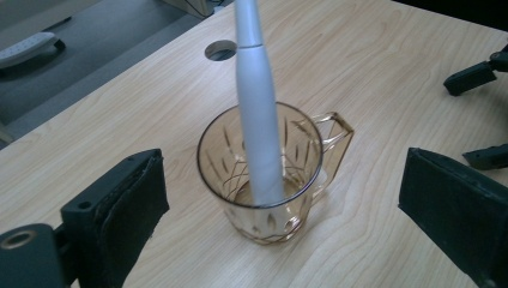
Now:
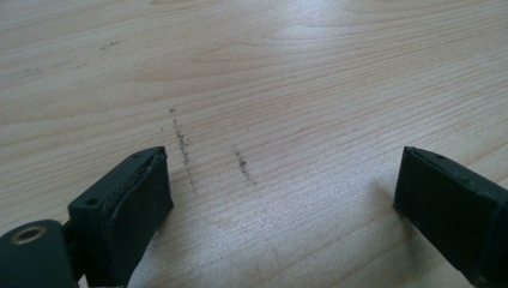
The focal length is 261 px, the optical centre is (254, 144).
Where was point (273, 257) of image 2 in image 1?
out of view
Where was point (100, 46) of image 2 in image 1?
out of view
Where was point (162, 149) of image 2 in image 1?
on the gripper
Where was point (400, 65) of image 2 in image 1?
out of view
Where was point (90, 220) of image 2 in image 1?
on the gripper
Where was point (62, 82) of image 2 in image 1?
out of view
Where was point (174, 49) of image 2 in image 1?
out of view
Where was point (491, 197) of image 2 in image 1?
on the gripper
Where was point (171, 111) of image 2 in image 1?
out of view
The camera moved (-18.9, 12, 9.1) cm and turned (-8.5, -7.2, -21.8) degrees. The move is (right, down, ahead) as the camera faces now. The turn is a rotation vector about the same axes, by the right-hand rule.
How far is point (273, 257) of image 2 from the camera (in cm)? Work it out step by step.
Same point in image 1: out of view, so can't triangulate
Depth ≈ 9.1 cm
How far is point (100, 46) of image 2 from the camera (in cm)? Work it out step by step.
Same point in image 1: out of view, so can't triangulate
Depth ≈ 13.9 cm
